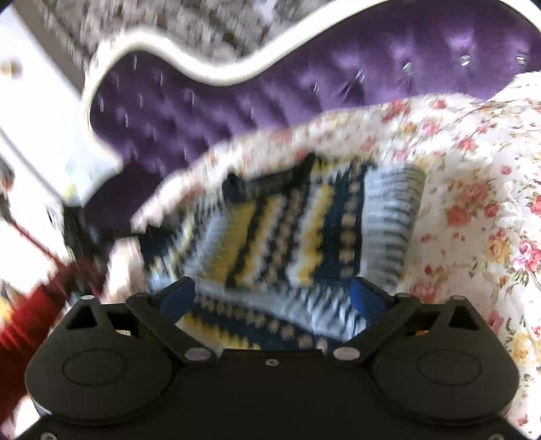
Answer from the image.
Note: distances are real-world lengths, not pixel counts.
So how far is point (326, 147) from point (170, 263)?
28.5 centimeters.
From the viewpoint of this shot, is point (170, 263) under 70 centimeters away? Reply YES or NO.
YES.
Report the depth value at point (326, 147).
34.2 centimeters.
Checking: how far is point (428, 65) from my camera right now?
25.7 centimeters.
